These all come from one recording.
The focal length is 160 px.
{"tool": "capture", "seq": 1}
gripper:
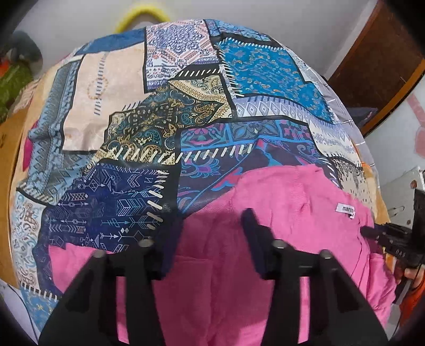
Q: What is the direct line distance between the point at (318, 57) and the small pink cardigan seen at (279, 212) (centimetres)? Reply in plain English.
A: They're about 214.9 centimeters apart.
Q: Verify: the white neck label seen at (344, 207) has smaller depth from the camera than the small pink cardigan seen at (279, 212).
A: no
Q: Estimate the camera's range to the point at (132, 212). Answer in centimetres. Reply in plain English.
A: Close to 13.0 centimeters.
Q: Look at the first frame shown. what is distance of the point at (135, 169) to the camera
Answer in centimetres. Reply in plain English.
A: It's roughly 16.0 centimeters from the lens.
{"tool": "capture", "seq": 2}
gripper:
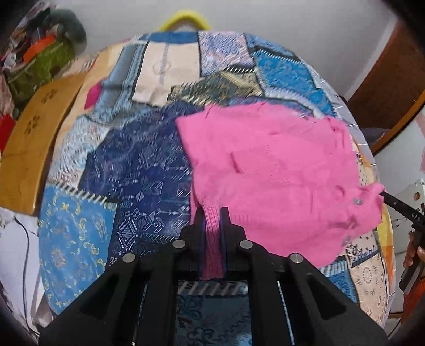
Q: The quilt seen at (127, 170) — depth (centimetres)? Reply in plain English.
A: Somewhere near 20.5 centimeters.
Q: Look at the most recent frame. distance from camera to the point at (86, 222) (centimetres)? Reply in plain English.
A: Roughly 16.5 centimeters.
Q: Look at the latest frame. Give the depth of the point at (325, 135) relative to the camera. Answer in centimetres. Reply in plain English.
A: Estimated at 24.9 centimeters.
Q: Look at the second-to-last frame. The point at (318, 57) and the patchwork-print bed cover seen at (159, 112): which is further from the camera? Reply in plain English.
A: The point at (318, 57) lies farther out.
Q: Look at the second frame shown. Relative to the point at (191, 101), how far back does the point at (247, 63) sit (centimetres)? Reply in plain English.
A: by 11.0 centimeters
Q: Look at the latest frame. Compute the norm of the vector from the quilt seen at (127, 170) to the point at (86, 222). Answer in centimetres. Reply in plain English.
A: roughly 9.8 centimeters
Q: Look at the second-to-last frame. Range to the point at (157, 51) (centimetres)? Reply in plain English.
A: It's 27.7 centimeters away.
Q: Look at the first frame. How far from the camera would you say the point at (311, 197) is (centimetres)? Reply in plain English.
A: 14.2 centimeters.
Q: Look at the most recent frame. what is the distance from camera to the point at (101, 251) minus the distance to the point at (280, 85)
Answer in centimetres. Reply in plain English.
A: I'd say -16.9 centimeters.
